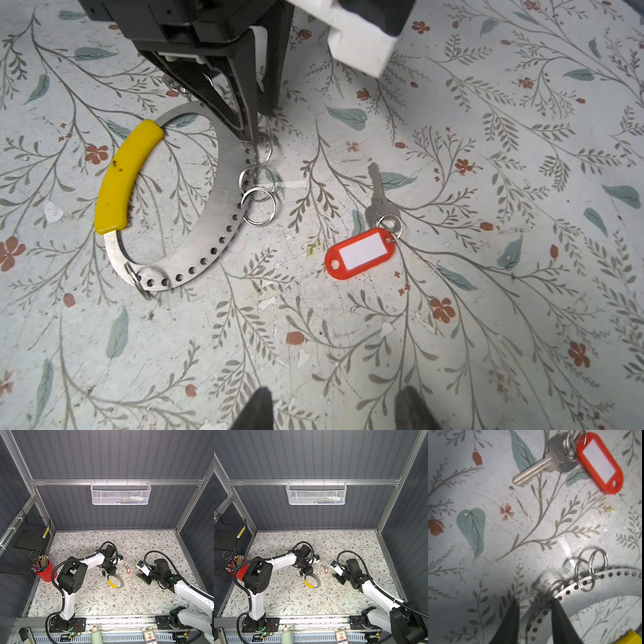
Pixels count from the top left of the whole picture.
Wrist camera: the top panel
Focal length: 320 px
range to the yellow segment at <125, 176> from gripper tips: 196 mm
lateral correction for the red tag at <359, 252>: Right
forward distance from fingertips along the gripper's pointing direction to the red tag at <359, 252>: 117 mm
